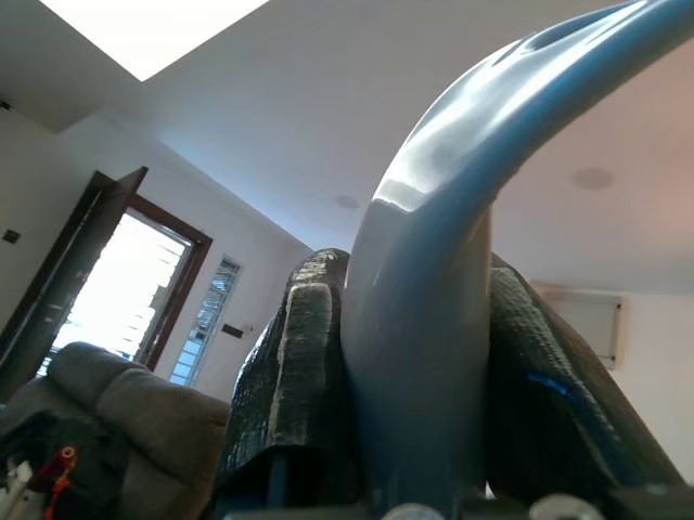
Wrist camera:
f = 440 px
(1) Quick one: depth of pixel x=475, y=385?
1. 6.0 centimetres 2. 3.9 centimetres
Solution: 1.
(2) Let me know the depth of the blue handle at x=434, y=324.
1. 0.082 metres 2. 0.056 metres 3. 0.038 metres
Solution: 2.
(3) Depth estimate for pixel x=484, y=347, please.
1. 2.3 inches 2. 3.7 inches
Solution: 1.
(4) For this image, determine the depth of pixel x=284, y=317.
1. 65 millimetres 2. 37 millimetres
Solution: 1.
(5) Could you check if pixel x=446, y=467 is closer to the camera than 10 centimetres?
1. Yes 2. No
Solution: 1.
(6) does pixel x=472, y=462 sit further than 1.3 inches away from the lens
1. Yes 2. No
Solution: 1.
